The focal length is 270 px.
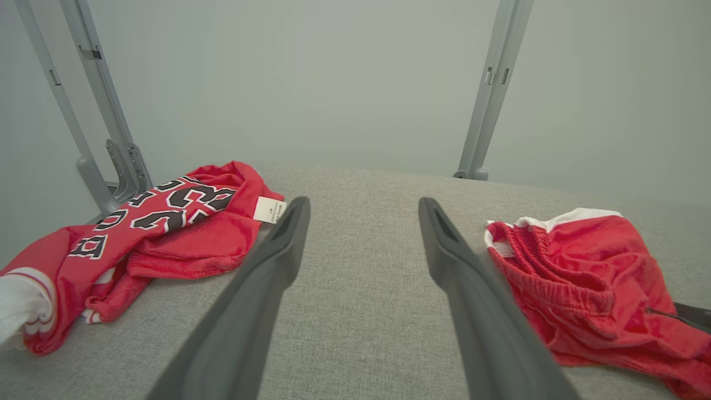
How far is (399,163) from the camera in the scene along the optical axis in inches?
29.70

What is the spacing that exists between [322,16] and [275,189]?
442 millimetres

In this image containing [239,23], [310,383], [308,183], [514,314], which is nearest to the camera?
[514,314]

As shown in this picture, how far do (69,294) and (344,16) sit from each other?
2.088 feet

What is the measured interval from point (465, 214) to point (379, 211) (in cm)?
10.8

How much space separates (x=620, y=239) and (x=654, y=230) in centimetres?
17.2

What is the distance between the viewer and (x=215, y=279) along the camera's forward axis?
0.239 metres

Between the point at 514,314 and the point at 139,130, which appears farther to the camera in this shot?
the point at 139,130

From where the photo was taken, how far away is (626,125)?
0.642 metres

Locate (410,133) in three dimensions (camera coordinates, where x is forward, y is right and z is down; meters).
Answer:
(0.707, 0.141, -0.152)

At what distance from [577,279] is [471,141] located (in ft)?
1.850

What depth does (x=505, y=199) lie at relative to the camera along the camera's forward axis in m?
0.379

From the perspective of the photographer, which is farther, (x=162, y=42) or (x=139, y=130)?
(x=139, y=130)

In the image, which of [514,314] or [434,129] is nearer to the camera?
[514,314]

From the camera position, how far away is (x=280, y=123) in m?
0.731

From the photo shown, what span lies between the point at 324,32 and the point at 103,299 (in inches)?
24.17

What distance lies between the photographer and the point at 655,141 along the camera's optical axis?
65.0 cm

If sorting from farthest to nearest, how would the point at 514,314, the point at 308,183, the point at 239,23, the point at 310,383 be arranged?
the point at 239,23, the point at 308,183, the point at 310,383, the point at 514,314

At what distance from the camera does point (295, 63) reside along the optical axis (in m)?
0.649

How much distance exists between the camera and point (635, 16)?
0.531 metres

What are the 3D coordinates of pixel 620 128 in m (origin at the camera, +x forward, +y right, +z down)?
(0.648, 0.654, -0.157)

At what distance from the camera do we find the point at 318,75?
2.160 feet

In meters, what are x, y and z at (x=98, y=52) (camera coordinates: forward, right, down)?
(0.671, -0.673, -0.364)
